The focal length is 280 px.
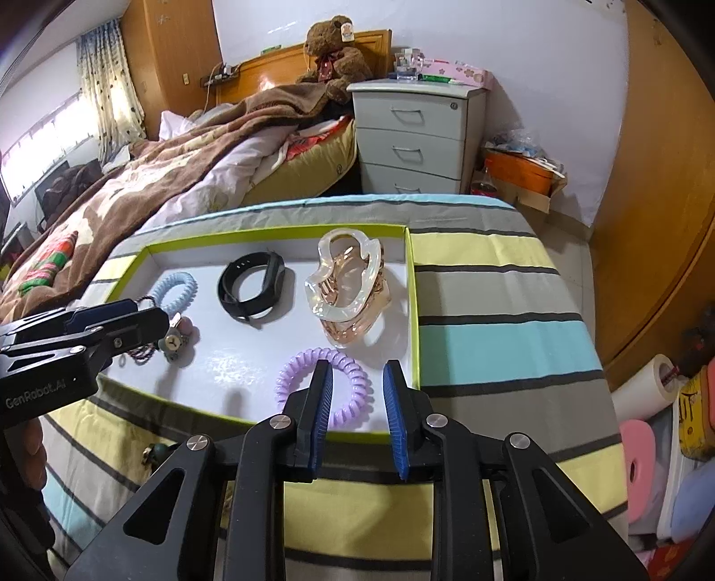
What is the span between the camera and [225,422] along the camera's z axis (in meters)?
0.145

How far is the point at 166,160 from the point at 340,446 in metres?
1.375

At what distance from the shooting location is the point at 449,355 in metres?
0.164

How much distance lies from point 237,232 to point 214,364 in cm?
11.5

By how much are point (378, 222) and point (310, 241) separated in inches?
3.04

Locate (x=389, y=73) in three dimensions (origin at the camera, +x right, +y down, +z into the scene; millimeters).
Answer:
(140, -939, 845)

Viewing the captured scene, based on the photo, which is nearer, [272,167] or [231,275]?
[231,275]

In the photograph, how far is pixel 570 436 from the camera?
0.114 metres

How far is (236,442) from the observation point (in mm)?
72

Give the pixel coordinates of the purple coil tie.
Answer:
(359,385)

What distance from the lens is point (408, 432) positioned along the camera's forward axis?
0.242ft

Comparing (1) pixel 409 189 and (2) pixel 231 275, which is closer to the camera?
(2) pixel 231 275

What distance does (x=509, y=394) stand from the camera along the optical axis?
141 millimetres

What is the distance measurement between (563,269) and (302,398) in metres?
1.154

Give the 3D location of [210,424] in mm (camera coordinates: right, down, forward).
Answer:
(-91, 78, 144)

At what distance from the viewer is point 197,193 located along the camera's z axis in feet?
1.689

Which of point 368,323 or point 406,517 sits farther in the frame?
point 368,323

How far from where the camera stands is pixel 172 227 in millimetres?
316
